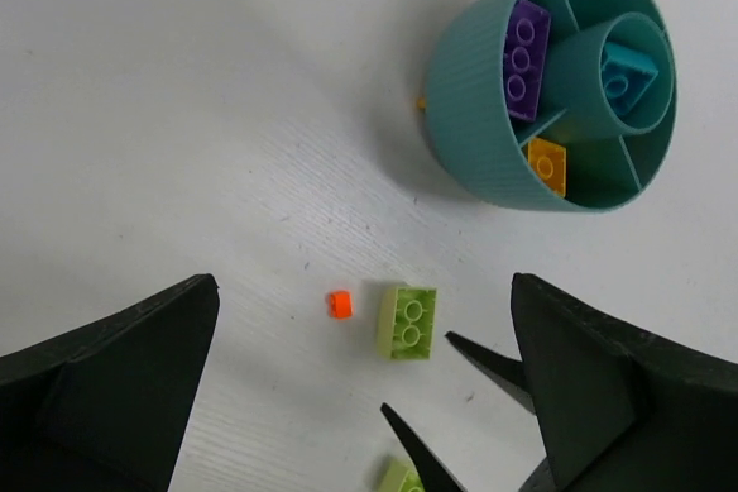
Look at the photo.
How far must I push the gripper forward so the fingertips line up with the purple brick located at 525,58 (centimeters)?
~16.6 centimeters
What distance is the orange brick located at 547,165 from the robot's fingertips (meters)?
~0.193 meters
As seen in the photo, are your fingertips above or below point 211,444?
above
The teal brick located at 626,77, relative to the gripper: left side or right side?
right
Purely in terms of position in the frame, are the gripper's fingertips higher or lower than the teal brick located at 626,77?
lower
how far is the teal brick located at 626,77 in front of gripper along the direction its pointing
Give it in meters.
~0.161 meters
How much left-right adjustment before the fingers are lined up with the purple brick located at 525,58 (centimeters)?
8.7 centimeters to the right
